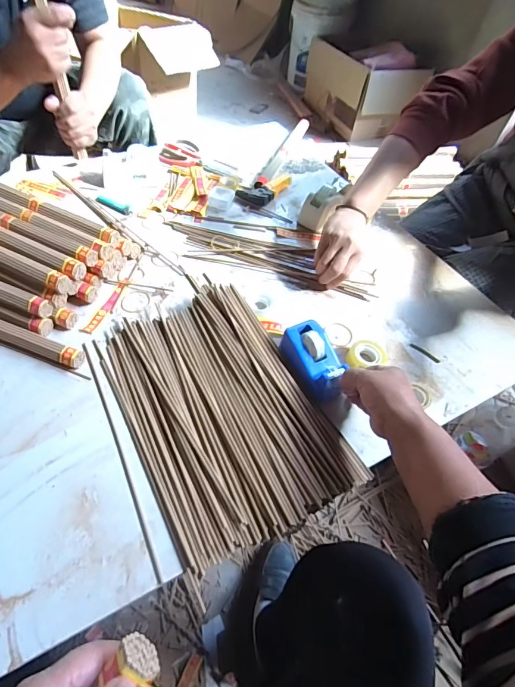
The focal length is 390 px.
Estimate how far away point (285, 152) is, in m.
0.86
